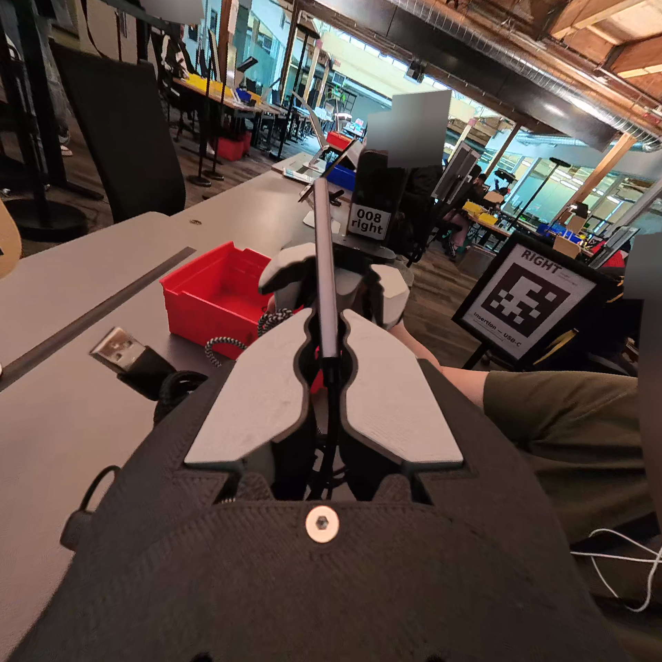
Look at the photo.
**Question:** From where this photo was taken, how far away is the stand located at 526,301 in mm?
**Answer:** ~752 mm

**Question:** What's the distance between the hub located at 327,272 and point 420,212 in mm?
**Answer:** ~2127 mm

**Question:** How far from the camera would you say the grey table located at 71,286 is in mm?
**Answer:** ~461 mm

**Question:** What's the distance from my viewpoint to the red bin located at 214,286 in mm?
**Answer:** ~562 mm

**Question:** I'd like to know how much farther point 420,212 is than the USB-A plug located at 118,349 from where the camera is. Report lengths in mm.
**Answer:** ~1818 mm

